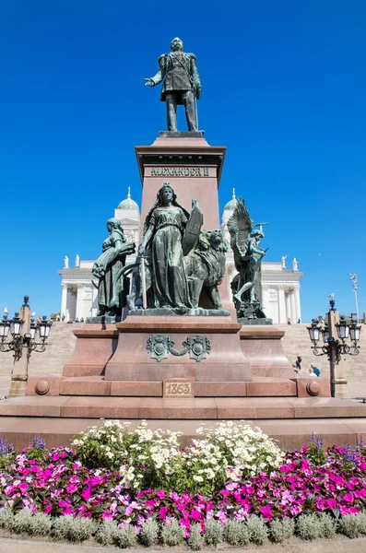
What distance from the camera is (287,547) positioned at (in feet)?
11.4

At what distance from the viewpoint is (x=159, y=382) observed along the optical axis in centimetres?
688

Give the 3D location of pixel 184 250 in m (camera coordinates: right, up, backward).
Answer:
(0.04, 0.52, -8.78)

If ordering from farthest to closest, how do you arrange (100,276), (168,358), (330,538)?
(100,276), (168,358), (330,538)

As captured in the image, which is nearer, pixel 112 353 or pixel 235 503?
pixel 235 503

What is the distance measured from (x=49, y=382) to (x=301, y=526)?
15.4ft

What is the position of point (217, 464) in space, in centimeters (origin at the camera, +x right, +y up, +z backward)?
(33, -181, -425)

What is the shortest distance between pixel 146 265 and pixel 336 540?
236 inches

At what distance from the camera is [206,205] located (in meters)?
9.92

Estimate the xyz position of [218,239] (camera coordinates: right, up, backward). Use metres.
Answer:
(0.69, 0.74, -8.70)

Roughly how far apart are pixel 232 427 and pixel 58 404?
2.70m

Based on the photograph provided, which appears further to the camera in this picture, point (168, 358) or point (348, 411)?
point (168, 358)

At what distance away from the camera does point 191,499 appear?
393cm

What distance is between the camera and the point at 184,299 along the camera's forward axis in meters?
8.34

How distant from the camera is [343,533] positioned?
12.1ft

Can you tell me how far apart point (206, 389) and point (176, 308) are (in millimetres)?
1716

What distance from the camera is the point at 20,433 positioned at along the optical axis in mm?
5516

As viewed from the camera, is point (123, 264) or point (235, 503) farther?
point (123, 264)

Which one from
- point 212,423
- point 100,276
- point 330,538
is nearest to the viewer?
point 330,538

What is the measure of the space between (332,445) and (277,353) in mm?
3552

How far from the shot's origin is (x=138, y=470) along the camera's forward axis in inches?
167

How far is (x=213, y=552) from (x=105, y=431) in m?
1.80

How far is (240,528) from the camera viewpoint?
356 cm
